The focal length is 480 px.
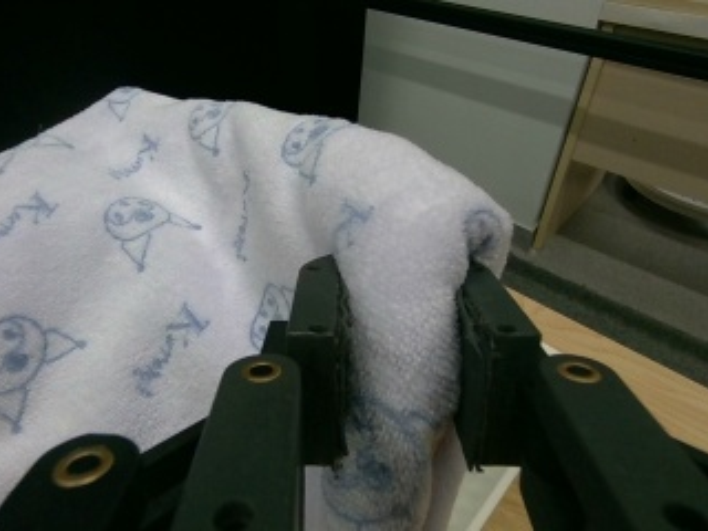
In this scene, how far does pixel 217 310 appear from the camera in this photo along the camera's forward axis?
0.420 feet

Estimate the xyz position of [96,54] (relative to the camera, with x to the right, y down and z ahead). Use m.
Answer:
(-0.468, -0.384, 0.861)

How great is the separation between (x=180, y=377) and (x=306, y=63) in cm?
124.6

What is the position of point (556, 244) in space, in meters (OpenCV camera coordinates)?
(0.644, -0.067, 1.535)

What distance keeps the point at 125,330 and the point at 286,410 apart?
76mm

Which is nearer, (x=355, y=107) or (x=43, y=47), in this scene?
(x=43, y=47)

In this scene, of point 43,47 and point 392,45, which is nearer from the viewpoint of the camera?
point 43,47

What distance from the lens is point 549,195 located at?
1391 millimetres

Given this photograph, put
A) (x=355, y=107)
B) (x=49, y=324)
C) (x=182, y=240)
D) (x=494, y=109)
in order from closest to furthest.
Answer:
(x=49, y=324), (x=182, y=240), (x=494, y=109), (x=355, y=107)

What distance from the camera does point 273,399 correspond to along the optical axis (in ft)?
0.207

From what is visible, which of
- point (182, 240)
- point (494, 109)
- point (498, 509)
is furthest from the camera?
point (494, 109)

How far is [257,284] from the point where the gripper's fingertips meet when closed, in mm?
38

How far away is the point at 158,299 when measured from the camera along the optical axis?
12.6 cm

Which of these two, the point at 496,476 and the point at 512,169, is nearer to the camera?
the point at 496,476

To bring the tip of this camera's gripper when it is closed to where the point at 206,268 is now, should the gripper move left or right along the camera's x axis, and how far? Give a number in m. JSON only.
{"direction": "left", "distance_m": 0.049}

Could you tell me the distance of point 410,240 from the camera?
9.0 centimetres

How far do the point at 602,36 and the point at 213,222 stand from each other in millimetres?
923

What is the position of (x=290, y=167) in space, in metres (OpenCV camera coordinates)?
(-0.017, -0.026, 0.127)

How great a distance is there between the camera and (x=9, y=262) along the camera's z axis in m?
0.122

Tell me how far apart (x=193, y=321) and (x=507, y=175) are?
4.650 ft

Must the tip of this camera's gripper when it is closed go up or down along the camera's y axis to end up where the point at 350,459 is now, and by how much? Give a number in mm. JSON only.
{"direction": "down", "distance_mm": 28}

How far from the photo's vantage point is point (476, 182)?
1.489 m

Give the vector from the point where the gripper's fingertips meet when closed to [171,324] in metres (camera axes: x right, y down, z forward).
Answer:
(-0.054, 0.009, 0.010)

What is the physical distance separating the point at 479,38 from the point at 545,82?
208 millimetres

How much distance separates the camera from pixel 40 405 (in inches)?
4.30

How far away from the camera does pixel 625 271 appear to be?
4.724 feet

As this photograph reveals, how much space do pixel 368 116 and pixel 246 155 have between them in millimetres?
1504
